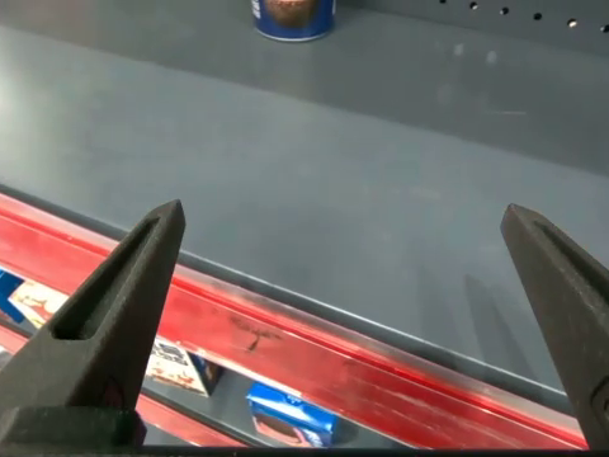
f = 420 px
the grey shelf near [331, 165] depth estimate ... 20.7cm
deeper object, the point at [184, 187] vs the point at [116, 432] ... The point at [184, 187]
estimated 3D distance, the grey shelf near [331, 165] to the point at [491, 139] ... 8.7cm
